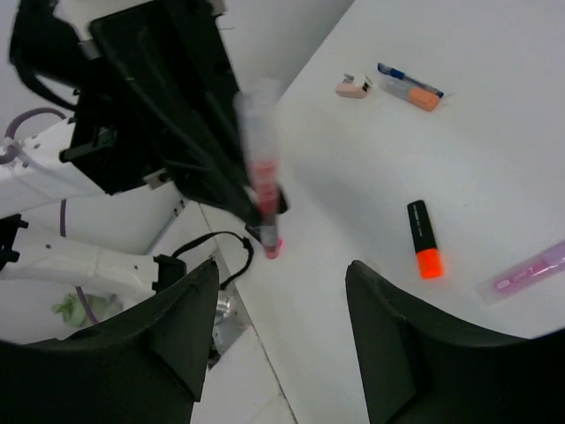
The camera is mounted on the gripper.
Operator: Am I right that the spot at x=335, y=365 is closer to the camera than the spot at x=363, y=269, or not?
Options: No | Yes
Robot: No
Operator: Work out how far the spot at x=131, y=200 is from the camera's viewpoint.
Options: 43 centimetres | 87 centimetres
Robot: 87 centimetres
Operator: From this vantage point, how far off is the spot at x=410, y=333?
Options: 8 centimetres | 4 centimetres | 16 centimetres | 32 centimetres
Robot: 8 centimetres
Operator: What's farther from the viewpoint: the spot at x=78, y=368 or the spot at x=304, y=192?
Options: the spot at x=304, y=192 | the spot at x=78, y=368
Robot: the spot at x=304, y=192
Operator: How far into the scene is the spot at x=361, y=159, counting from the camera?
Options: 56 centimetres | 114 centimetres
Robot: 56 centimetres
